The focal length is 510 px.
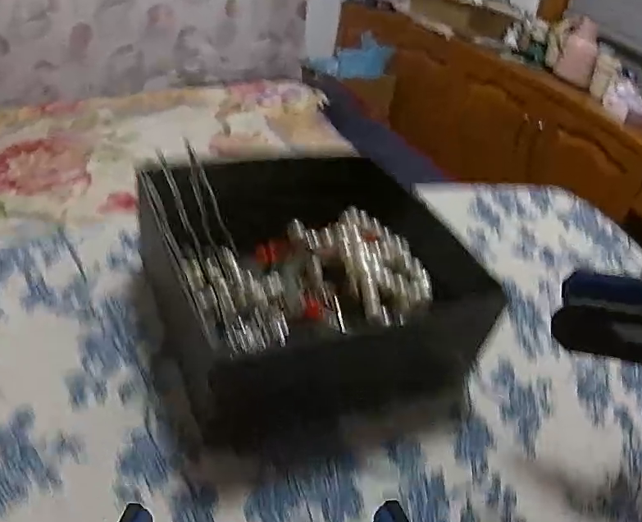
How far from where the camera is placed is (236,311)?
0.223 metres

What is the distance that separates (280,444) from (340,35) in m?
2.307

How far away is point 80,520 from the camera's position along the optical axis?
0.471 feet

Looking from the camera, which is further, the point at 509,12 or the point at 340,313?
the point at 509,12

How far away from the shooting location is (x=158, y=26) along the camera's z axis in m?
1.820

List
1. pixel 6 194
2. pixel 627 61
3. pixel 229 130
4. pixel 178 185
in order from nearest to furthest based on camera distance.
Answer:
pixel 178 185 < pixel 6 194 < pixel 229 130 < pixel 627 61

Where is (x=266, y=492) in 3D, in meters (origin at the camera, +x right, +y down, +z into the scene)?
(-0.019, 0.084, 0.169)

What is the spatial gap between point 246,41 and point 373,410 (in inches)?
82.95

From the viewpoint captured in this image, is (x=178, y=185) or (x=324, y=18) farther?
(x=324, y=18)

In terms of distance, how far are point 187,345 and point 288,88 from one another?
4.499ft

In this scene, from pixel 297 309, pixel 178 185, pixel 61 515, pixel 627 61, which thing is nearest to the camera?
pixel 61 515

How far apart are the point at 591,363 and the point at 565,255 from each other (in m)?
0.121

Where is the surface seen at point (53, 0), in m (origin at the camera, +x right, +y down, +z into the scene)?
(-0.929, -1.052, 1.531)

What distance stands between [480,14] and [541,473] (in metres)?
1.788

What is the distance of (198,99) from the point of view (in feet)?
4.233

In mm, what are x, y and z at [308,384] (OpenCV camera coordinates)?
(-4, 43, 173)

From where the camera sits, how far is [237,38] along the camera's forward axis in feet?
6.549

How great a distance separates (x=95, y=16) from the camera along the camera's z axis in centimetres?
166.1

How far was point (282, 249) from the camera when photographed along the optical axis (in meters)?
0.254

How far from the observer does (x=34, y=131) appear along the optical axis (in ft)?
3.445

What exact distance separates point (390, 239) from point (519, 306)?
9.9 centimetres

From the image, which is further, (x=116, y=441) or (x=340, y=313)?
(x=340, y=313)

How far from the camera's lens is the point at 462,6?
1597 mm
